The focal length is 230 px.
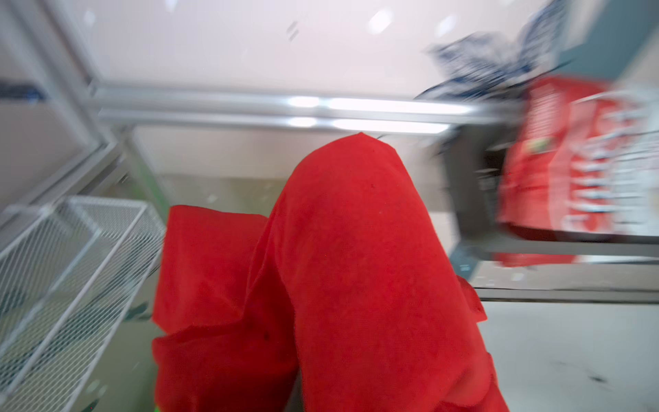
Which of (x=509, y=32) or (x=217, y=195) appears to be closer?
(x=509, y=32)

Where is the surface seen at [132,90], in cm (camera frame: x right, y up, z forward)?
(-21.5, 11.3, 25.3)

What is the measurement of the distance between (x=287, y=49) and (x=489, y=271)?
62.0 centimetres

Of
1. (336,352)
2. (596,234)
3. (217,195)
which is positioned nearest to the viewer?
(336,352)

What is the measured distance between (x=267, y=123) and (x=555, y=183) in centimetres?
29.6

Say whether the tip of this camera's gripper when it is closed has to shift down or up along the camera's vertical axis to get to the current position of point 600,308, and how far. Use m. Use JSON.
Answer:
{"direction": "down", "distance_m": 0.189}

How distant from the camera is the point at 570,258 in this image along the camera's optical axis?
230mm

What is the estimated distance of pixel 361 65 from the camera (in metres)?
0.263

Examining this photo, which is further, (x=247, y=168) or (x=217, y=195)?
(x=217, y=195)

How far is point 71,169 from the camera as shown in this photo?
243 mm

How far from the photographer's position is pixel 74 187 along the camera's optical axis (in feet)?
0.760

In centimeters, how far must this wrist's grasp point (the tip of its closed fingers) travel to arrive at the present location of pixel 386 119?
22.8

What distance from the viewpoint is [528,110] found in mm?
221

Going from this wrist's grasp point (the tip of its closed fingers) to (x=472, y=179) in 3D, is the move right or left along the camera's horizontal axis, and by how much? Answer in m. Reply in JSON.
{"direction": "right", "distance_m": 0.147}

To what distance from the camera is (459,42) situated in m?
0.252

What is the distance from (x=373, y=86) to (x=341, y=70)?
0.141ft

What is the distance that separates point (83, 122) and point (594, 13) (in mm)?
558

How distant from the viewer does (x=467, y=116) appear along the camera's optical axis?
9.93 inches

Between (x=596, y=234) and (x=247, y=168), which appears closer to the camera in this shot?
(x=596, y=234)

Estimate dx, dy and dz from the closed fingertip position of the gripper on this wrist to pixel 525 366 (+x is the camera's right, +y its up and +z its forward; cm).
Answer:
(39.5, -25.9, 36.8)

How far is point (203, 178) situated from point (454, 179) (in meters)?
0.354

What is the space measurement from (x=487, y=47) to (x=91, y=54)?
0.424 metres

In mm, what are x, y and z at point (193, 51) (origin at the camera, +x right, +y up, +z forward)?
(-143, 148, 245)

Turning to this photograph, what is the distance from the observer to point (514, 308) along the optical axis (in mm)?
542

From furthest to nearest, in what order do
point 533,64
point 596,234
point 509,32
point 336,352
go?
point 533,64 > point 509,32 > point 596,234 > point 336,352

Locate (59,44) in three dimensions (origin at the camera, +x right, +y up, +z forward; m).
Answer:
(-0.262, 0.143, 0.225)

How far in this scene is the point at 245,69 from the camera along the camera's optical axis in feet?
0.848
